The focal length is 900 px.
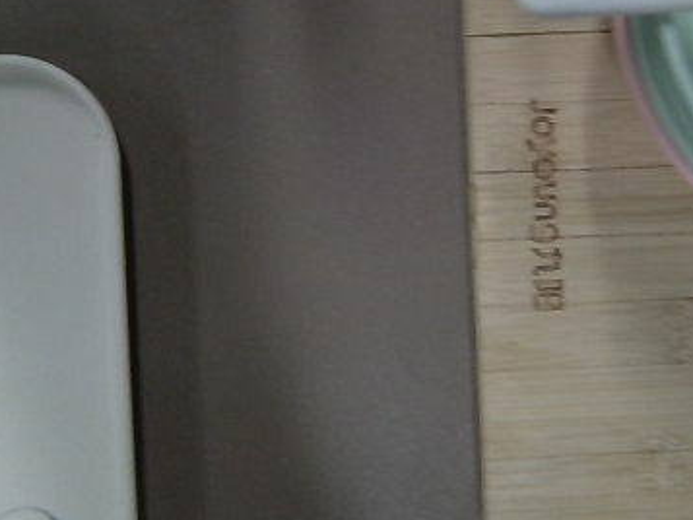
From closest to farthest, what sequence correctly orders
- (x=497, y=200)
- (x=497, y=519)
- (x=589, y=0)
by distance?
(x=589, y=0)
(x=497, y=200)
(x=497, y=519)

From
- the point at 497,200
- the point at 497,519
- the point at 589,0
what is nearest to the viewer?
the point at 589,0

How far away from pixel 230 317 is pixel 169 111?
0.073 meters

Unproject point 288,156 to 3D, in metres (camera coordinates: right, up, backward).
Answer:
(-0.020, 0.035, -0.302)

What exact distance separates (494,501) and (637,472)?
0.163 feet

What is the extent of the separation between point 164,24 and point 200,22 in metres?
0.012

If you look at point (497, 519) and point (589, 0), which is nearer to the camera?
point (589, 0)

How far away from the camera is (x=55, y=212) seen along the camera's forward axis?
308mm

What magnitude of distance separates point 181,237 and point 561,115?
134mm

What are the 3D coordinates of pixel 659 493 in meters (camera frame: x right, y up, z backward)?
(0.106, -0.079, -0.307)

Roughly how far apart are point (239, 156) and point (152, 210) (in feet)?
0.115

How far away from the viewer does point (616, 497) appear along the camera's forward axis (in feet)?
1.010

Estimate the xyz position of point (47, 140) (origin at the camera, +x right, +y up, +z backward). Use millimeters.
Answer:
(-100, 40, -303)

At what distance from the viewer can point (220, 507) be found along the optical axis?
0.327m

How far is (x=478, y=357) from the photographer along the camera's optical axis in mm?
304

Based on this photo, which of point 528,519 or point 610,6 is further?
point 528,519

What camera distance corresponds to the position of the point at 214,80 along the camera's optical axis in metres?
0.298

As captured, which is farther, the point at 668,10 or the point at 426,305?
the point at 426,305

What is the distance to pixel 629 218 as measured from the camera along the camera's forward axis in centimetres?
28.9

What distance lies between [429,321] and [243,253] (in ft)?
0.223

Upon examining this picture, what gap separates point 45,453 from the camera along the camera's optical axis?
1.063 ft

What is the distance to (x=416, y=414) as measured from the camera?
318 millimetres

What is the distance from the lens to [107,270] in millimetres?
311
